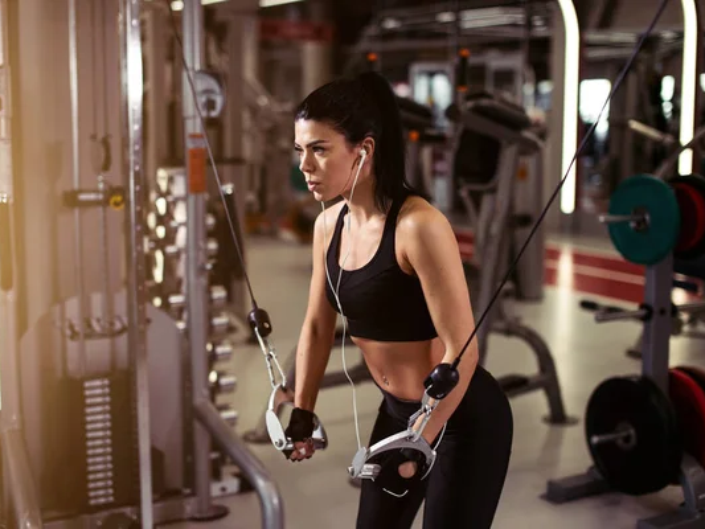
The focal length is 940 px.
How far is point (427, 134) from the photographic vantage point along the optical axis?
452 centimetres

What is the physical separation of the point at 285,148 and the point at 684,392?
761 centimetres

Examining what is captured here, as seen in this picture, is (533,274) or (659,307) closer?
(659,307)

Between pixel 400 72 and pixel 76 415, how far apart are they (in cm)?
1290

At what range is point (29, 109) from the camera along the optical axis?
3.14m

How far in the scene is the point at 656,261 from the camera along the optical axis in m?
3.37

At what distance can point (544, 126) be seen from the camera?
22.7ft

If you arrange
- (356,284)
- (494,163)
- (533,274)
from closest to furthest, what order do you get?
(356,284) → (494,163) → (533,274)

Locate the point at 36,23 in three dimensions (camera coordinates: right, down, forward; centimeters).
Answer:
(-104, -80, 310)

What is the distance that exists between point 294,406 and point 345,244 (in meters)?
0.37

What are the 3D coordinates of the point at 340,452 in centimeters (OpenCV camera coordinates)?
(-5, 82, 408)

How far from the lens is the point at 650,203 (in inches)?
131

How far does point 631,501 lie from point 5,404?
89.7 inches

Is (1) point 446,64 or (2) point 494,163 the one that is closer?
(2) point 494,163

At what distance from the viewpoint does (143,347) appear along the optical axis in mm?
2654

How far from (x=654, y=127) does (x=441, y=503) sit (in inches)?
296

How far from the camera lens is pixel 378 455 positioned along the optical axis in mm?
1765

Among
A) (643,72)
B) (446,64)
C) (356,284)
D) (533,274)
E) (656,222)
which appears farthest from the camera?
(446,64)

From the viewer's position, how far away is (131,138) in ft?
8.66

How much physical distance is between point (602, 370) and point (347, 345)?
148 cm

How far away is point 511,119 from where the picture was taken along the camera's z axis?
426cm

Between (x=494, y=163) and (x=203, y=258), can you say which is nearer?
(x=203, y=258)

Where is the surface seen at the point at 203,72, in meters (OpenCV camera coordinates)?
(-0.50, -0.64, 3.15)
